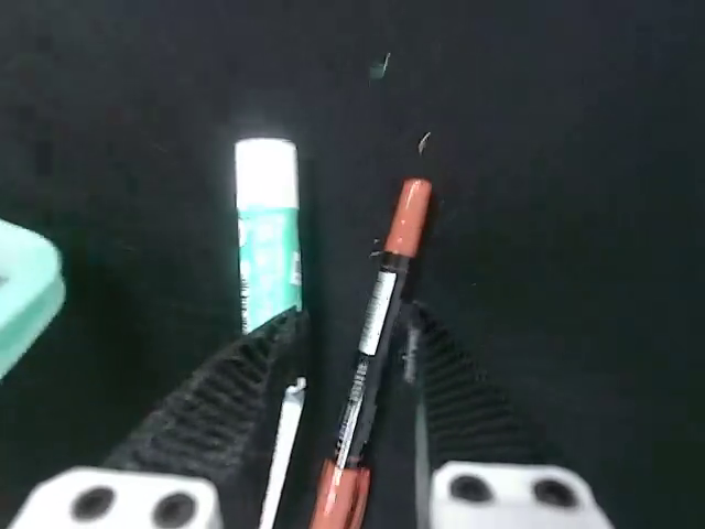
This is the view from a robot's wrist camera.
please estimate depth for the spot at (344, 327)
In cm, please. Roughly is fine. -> Close to 18 cm.
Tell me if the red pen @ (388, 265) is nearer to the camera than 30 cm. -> yes
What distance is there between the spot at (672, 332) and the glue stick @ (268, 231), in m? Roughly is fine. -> I get 0.14 m.
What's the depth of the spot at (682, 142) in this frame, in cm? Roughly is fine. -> 17 cm.
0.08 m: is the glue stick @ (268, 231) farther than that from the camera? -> yes
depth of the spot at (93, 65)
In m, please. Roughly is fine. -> The spot at (93, 65) sits about 0.18 m away.
